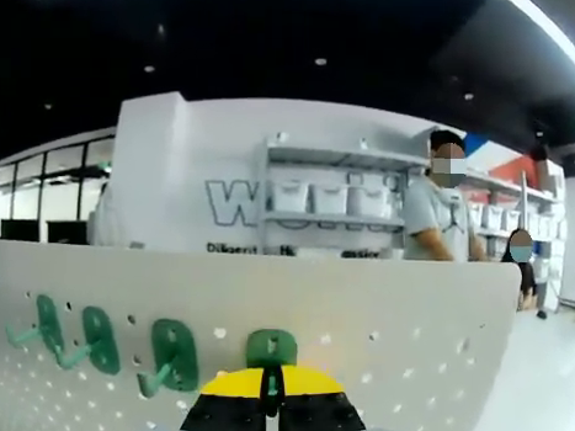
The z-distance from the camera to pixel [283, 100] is two hundred sixty-six centimetres.
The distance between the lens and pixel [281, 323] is twelve centimetres.
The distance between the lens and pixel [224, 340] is eleven centimetres.
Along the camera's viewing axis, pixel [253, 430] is five centimetres out.
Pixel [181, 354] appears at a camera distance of eleven centimetres.
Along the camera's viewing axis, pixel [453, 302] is twelve centimetres out.
